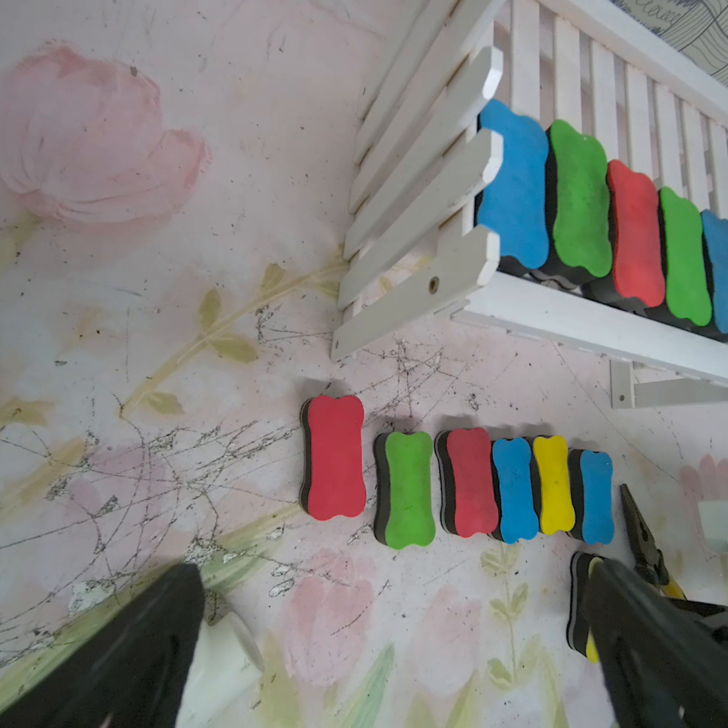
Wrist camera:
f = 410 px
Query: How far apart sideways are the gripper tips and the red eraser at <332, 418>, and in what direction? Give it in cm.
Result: 4.0 cm left
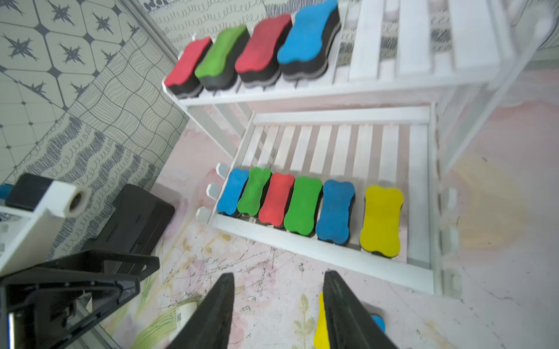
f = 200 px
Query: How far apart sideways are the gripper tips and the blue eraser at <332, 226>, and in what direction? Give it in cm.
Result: 6.3 cm right
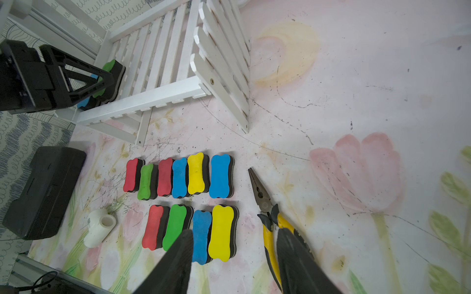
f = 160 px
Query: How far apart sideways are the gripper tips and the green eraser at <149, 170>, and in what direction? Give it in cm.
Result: 18.4 cm left
